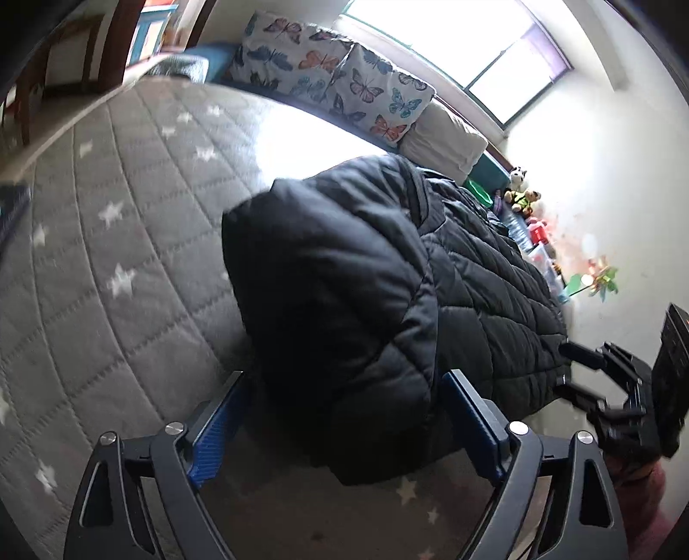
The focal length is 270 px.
- viewer distance to the spot at pixel column 572, row 262: 153 cm
- sensor-to-spot at pixel column 169, row 476 distance: 5 cm
- the spot at pixel column 498, row 179 range from camera: 204 cm
- camera-to-spot at pixel column 498, row 442 distance: 7 cm
- depth at the spot at pixel column 126, row 331: 15 cm
